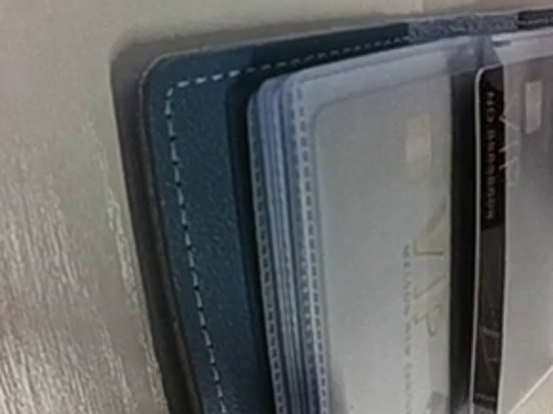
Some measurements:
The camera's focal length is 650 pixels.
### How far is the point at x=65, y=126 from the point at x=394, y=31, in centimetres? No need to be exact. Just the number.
6

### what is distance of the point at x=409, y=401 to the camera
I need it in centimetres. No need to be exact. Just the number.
12

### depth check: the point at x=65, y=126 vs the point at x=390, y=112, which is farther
point at x=390, y=112

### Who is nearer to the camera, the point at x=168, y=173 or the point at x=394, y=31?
point at x=168, y=173

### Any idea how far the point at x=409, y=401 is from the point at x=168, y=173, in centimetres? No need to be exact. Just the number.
7

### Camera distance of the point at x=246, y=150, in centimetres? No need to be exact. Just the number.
9

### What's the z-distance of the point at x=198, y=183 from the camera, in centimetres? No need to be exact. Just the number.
8

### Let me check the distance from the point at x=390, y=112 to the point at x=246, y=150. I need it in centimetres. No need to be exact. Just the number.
3

